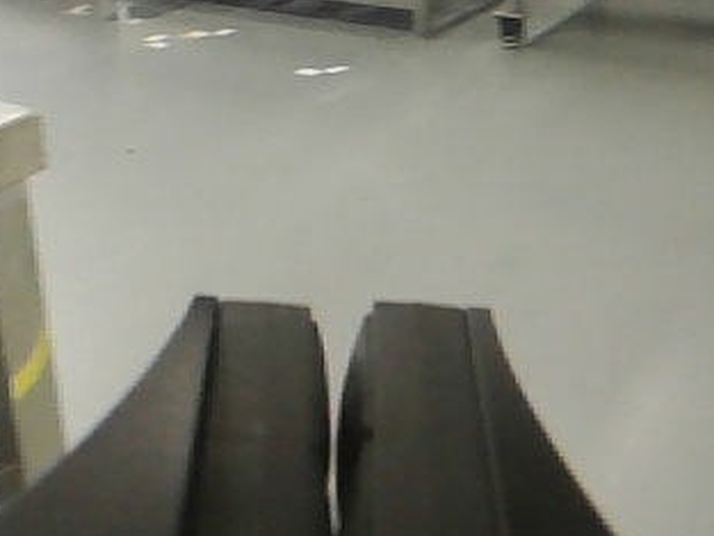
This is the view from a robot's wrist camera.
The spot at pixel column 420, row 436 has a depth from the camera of 9.5 centimetres.
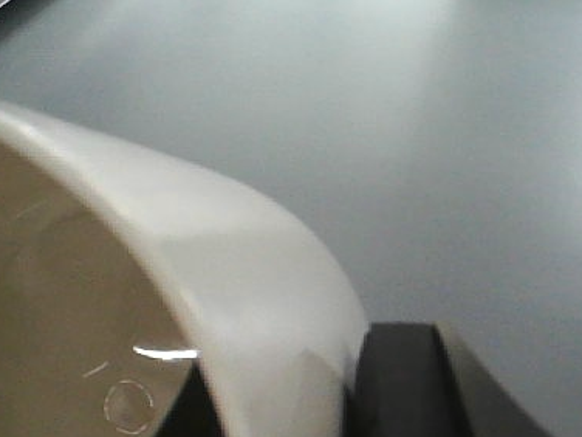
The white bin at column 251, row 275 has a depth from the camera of 9.9 centimetres.
